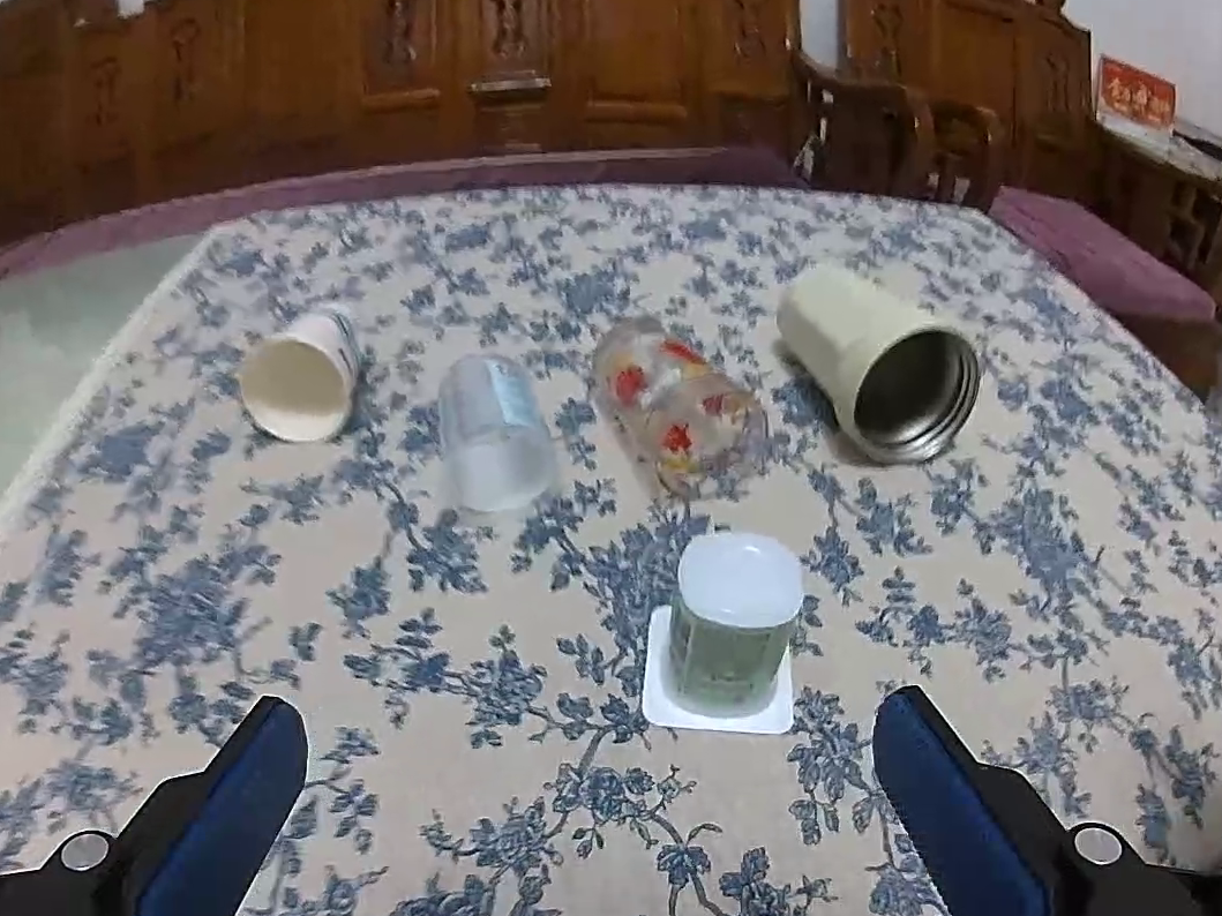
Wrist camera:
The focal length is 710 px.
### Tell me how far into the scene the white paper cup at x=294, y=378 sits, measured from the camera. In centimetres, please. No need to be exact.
39 centimetres.

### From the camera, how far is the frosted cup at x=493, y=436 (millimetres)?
334 millimetres.

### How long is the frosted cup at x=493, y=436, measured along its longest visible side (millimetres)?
84 millimetres.

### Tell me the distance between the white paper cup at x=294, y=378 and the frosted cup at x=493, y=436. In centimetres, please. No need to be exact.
15 centimetres.

